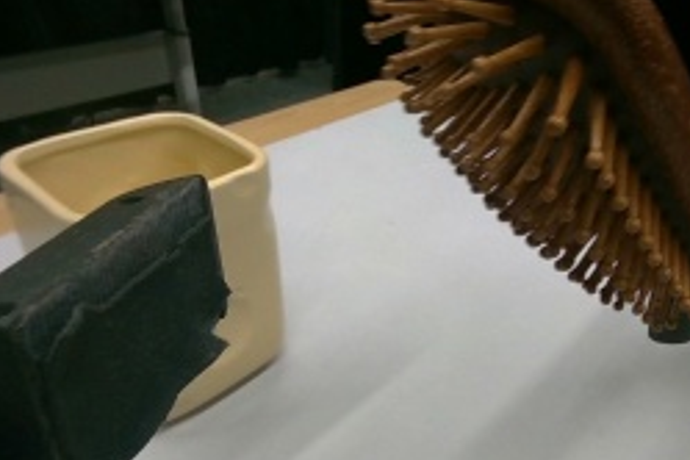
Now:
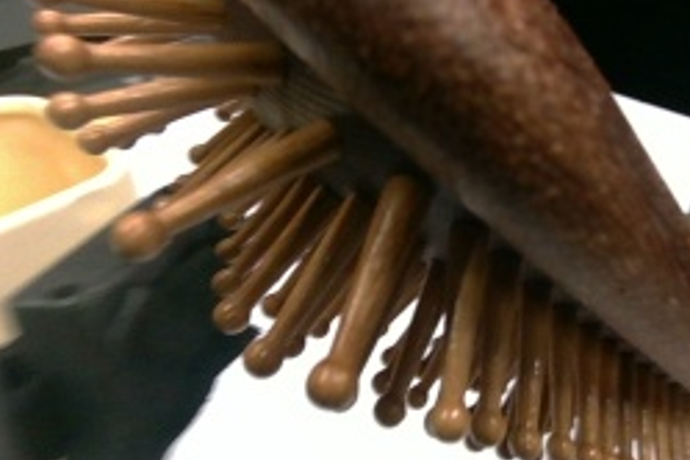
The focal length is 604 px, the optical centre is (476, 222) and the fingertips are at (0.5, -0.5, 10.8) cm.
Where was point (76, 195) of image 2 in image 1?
[235, 176]
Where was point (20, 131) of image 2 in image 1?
[171, 141]
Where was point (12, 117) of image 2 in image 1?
[168, 129]
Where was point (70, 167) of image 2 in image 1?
[206, 168]
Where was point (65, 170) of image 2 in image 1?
[202, 170]
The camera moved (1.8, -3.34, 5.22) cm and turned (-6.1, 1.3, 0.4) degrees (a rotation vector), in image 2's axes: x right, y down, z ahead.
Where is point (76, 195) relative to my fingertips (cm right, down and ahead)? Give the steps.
Match in image 1: (235, 176)
Lens distortion: small
Corrected for the turn = (235, 176) rotated by (6.1, -1.3, -0.4) degrees = (215, 112)
Parallax in x = 215 − 76 = 139 px
Pixels from centre = 215 − 476 = -261 px
Depth = (focal length × move right − pixels from centre × move ahead) ÷ parallax = (604 × 1.8 − (-261) × 5.22) ÷ 139 = (1087.2 − (-1362.42)) ÷ 139 = 2449.62 ÷ 139 = 17.6 cm
Right of the camera = (x − centre x) × depth ÷ focal length = (76 − 476) × 17.6 ÷ 604 = -11.7 cm
Down from the camera = (y − centre y) × depth ÷ focal length = (195 − 222) × 17.6 ÷ 604 = -0.8 cm
From the fingertips = (right, down, depth) − fingertips = (-11.7, -0.8, 17.6) − (0.5, -0.5, 10.8) = (-12.2, -0.3, 6.8) cm
Between the fingers? no
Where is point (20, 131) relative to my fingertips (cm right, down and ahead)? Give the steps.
Match in image 1: (171, 141)
Lens distortion: small
Corrected for the turn = (171, 141) rotated by (6.1, -1.3, -0.4) degrees = (146, 75)
Parallax in x = 146 − 20 = 126 px
Pixels from centre = 146 − 476 = -330 px
Depth = (focal length × move right − pixels from centre × move ahead) ÷ parallax = (604 × 1.8 − (-330) × 5.22) ÷ 126 = (1087.2 − (-1722.6)) ÷ 126 = 2809.8 ÷ 126 = 22.3 cm
Right of the camera ≈ -17.1 cm
Down from the camera ≈ -3.4 cm
From the fingertips = (right, down, depth) − fingertips = (-17.1, -3.4, 22.3) − (0.5, -0.5, 10.8) = (-17.6, -2.9, 11.5) cm
Between the fingers? no
